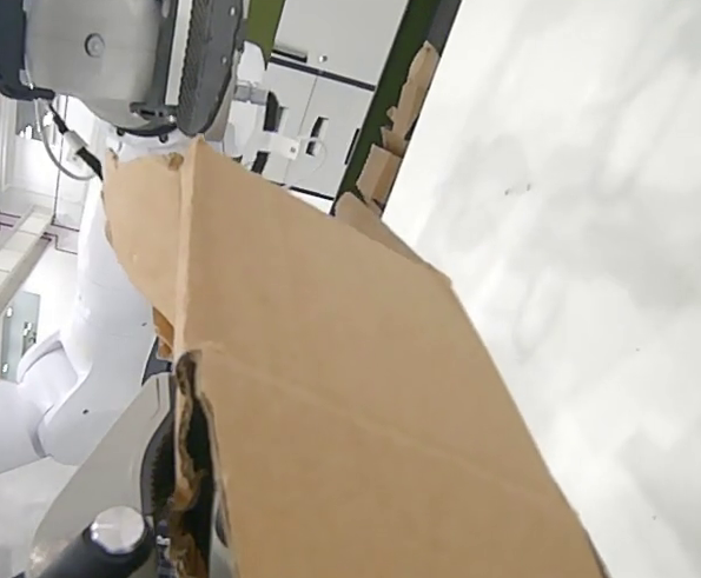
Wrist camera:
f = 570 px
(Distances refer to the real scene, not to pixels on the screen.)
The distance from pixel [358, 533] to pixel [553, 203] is 14 inches.
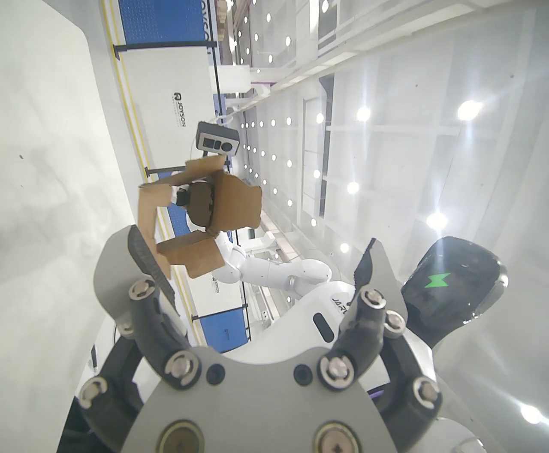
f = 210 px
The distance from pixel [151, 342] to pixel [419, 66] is 203 inches.
